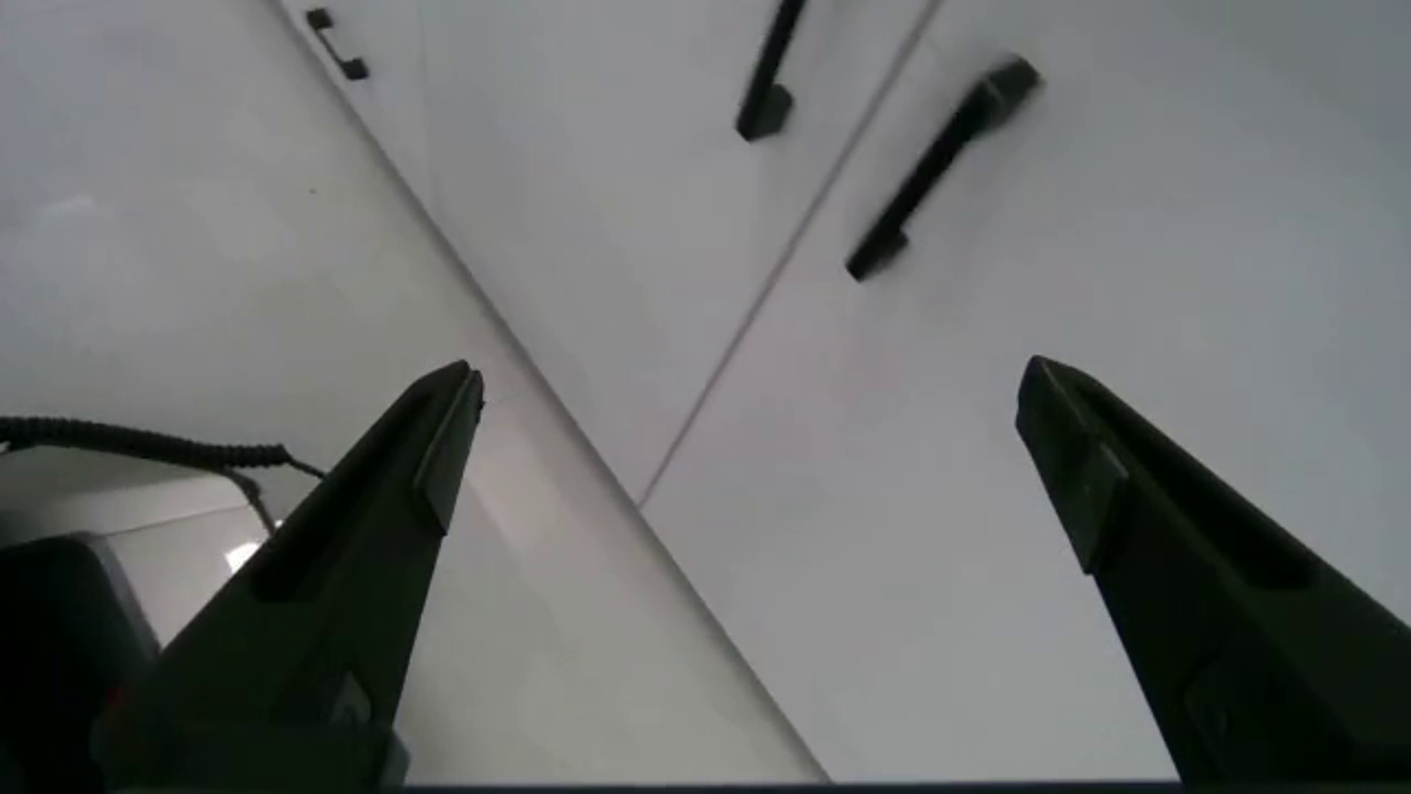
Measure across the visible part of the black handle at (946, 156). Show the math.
Actual span ≈ 10.2 cm
Opposite edges: (851, 272), (1026, 62)
Span in pixels = √((1026 - 851)² + (272 - 62)²) = 273 px
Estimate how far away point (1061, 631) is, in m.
0.338
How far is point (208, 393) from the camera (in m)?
0.753
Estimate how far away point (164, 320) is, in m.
0.783
